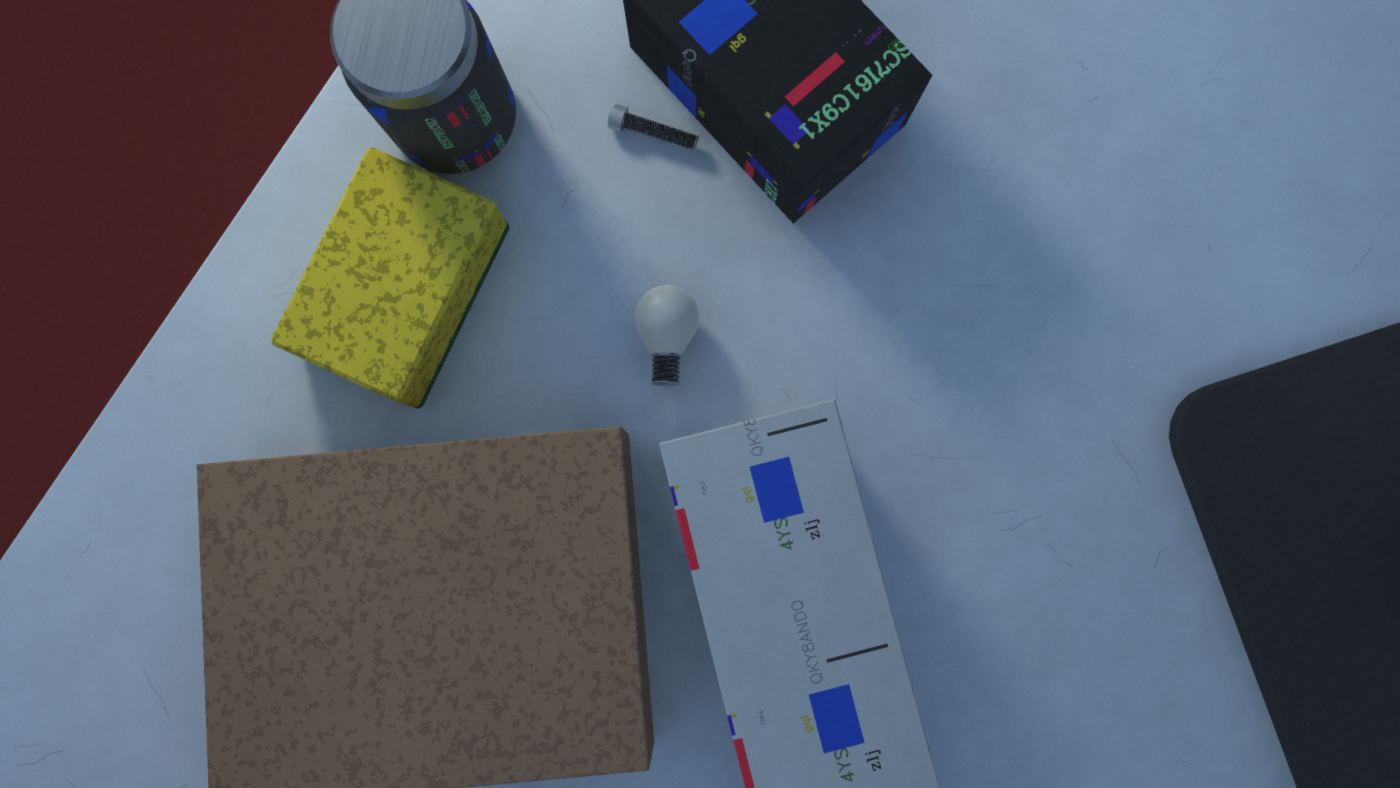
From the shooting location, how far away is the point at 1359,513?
0.47m

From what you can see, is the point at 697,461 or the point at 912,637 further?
the point at 912,637

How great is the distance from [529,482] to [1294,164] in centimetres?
40.1

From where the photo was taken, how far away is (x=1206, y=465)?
478mm

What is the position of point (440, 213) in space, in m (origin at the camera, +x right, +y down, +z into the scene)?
(-0.117, -0.081, 0.462)

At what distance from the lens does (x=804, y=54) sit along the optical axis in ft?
1.47

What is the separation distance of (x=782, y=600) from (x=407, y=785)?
17.4 cm

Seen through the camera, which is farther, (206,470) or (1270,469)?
(1270,469)

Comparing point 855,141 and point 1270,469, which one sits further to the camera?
point 1270,469

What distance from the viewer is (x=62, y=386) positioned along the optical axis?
127.2cm

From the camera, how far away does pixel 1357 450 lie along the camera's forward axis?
1.570 feet

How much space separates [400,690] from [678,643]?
0.414 feet

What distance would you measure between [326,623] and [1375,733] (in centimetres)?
46.9

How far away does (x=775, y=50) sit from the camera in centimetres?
44.7

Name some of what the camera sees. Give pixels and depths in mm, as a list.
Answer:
- jar (426, 78): 410 mm
- bolt (649, 127): 497 mm

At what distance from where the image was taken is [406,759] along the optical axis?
424 millimetres

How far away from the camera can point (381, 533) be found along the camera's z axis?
43.4cm

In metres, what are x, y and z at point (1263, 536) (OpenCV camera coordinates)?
(0.261, 0.066, 0.474)
